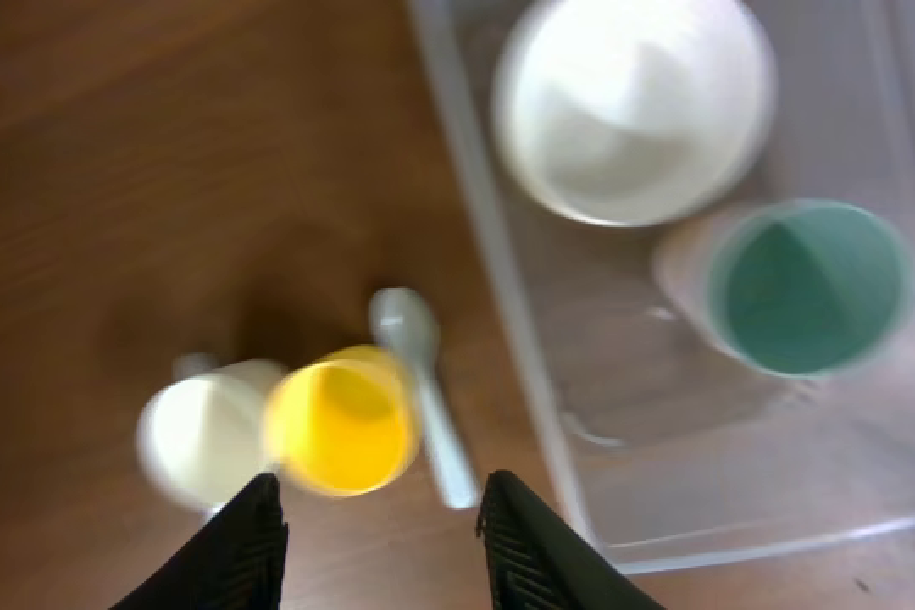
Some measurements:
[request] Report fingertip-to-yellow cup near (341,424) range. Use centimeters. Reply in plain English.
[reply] From the fingertips, the distance to the yellow cup near (341,424) comes to 24 cm.
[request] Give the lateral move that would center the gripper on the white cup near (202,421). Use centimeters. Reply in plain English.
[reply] Compared with the fingertips, the white cup near (202,421) sits off to the side by 11 cm to the left.
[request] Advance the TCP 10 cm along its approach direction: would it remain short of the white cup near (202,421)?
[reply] yes
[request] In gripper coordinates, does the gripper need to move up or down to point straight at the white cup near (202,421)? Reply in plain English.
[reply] To aim directly at the white cup near (202,421), the end effector must shift, in its own frame, down.
